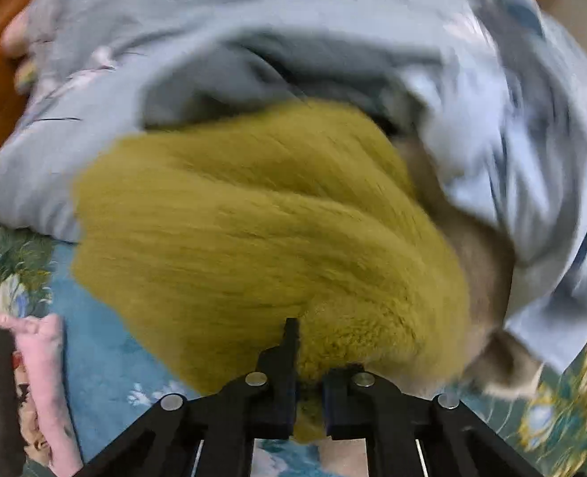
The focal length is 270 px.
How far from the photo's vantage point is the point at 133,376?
0.237 m

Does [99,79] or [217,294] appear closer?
[217,294]

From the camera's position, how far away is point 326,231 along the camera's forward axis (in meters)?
0.113

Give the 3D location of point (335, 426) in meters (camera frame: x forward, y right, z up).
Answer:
(0.063, 0.011, -0.053)

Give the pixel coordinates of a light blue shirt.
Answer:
(545, 163)

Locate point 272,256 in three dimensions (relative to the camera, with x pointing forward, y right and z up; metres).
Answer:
(0.117, -0.009, -0.008)

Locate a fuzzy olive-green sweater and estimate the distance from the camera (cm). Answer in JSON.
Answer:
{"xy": [265, 243], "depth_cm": 11.9}

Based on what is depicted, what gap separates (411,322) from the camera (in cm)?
9.8

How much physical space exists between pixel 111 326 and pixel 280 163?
0.280 meters

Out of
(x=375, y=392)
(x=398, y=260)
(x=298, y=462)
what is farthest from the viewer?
(x=298, y=462)

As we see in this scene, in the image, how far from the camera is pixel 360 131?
13.2 cm

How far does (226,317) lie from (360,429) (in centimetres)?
7.9

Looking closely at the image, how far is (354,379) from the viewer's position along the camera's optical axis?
0.076 m

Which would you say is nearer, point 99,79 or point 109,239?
point 109,239

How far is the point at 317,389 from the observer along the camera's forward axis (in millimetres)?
87

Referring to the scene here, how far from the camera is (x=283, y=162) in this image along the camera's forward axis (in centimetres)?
12.9

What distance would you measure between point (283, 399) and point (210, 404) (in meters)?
0.022

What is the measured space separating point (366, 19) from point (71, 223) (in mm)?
516

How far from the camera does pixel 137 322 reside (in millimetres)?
137
